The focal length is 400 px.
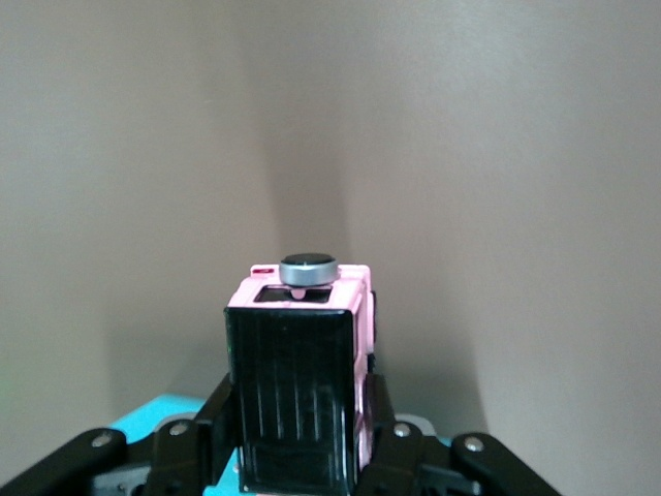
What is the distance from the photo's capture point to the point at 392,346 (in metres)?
0.298

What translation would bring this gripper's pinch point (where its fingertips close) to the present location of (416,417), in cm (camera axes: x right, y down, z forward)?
(7.2, 6.3, 12.7)

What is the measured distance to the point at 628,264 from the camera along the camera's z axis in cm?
25.2

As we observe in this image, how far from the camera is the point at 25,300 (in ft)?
1.255

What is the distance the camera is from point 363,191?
0.286 meters

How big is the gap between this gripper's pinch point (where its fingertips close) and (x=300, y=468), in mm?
32

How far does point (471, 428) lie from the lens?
0.960 ft

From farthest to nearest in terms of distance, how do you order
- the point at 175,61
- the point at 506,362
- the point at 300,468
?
the point at 175,61, the point at 506,362, the point at 300,468

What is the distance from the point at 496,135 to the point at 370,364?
17.3cm

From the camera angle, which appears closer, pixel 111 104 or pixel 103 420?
pixel 111 104

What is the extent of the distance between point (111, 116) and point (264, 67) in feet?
0.463

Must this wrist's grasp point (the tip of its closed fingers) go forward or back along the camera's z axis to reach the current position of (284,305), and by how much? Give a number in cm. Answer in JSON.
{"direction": "back", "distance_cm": 2.9}

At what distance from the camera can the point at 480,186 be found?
0.266 m

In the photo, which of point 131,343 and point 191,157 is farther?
point 131,343

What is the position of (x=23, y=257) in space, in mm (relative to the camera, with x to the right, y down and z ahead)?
(-294, 8, 375)

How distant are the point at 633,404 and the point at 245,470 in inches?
10.38

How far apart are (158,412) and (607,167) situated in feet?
1.240

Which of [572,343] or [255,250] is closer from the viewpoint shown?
[572,343]

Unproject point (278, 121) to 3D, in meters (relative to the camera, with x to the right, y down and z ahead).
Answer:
(-0.040, -0.094, 0.294)

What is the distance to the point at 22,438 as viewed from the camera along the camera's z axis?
0.411m

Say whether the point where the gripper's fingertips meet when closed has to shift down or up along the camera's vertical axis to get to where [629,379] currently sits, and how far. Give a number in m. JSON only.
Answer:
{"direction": "down", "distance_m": 0.026}

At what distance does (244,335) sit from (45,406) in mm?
388

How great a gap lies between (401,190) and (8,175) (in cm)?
35.7

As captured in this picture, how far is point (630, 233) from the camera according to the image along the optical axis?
24.9cm

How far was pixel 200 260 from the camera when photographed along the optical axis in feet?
1.074

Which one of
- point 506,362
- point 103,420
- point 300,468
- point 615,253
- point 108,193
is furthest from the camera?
point 103,420

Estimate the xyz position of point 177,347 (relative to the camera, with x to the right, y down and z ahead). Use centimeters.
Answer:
(-13.5, 8.5, 34.6)
